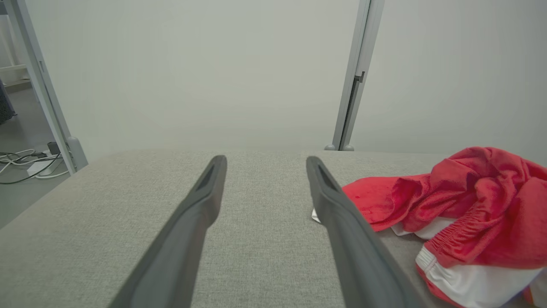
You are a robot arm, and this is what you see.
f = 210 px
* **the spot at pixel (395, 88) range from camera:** 682 mm.
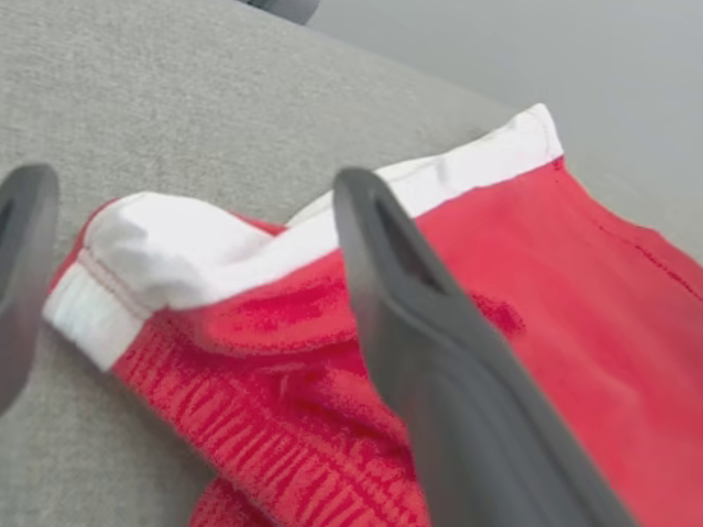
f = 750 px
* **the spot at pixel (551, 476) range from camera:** 71 mm.
